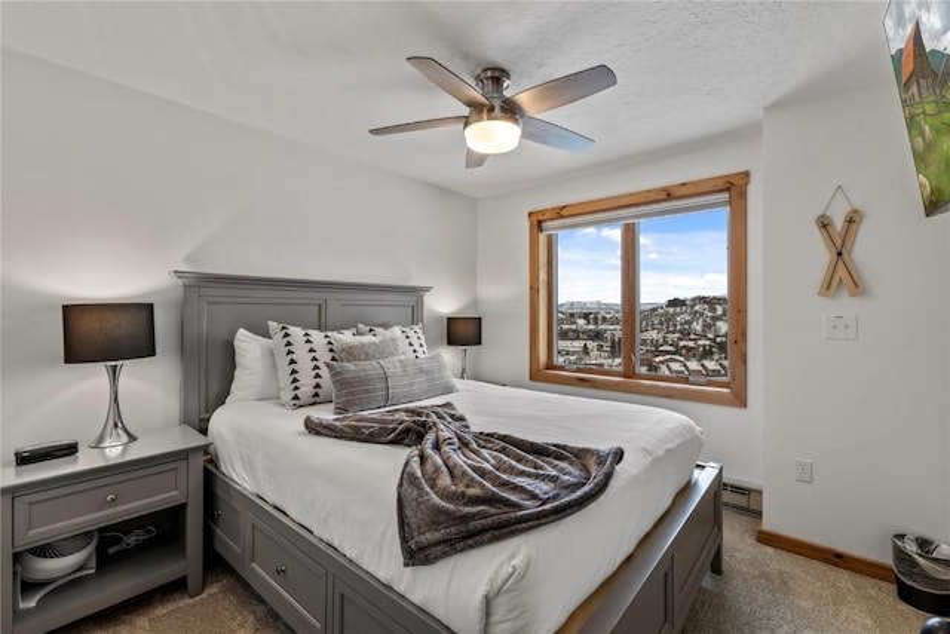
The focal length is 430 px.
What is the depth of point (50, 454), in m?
1.77
